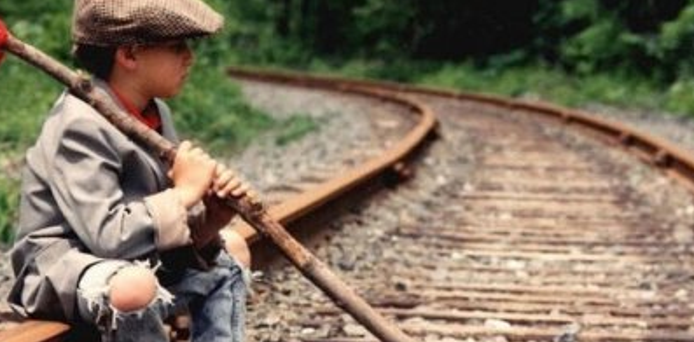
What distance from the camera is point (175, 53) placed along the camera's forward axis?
135 inches

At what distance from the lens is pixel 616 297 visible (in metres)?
5.60

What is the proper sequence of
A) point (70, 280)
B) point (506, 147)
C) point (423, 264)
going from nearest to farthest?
point (70, 280) → point (423, 264) → point (506, 147)

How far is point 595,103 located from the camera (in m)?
22.0

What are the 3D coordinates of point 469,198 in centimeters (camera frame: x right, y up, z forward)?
(75, -17, 892)

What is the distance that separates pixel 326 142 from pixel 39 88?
8.38ft

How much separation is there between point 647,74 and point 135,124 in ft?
73.4

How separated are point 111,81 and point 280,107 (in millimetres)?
15784

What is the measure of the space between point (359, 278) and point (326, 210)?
1061 mm

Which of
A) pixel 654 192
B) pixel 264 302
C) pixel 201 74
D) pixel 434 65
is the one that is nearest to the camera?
pixel 264 302

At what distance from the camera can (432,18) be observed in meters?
34.0

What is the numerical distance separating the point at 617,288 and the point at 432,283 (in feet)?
2.40

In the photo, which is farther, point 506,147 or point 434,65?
point 434,65

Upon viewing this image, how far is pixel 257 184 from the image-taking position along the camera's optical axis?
874cm

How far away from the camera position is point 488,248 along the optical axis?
22.4ft

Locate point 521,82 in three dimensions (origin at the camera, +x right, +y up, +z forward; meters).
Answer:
(3.23, 1.63, 27.02)

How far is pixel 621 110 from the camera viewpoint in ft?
66.0

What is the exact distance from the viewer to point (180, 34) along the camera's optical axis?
3.37 metres

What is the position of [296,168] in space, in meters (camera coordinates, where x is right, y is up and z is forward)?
(-0.35, 0.02, 10.01)

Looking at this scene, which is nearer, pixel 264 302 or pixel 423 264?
pixel 264 302

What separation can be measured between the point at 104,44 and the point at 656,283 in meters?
3.24

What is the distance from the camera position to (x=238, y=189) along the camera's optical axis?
11.2 ft

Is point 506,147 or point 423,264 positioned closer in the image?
point 423,264
